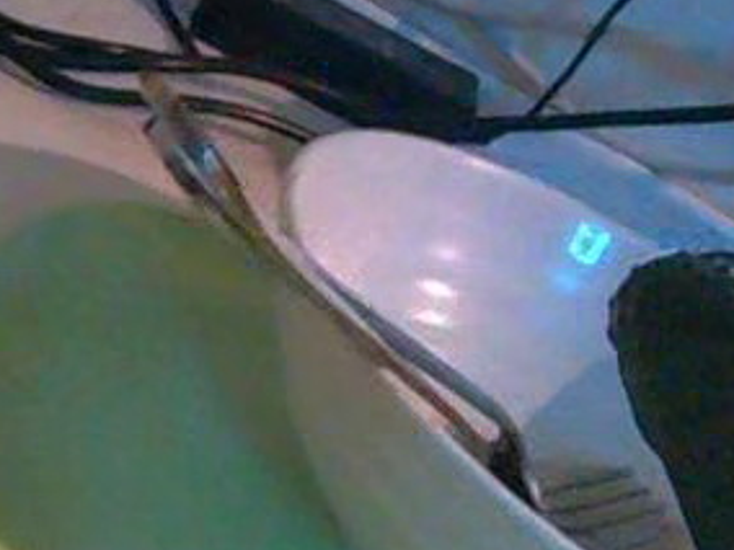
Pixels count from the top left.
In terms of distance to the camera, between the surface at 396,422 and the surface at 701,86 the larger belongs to the surface at 701,86.
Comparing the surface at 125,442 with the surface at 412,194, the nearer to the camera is the surface at 125,442.
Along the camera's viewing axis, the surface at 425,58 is 18.8 in out.
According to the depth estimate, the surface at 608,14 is 18.2 in from the camera.
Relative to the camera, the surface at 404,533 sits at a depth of 7.2 in.
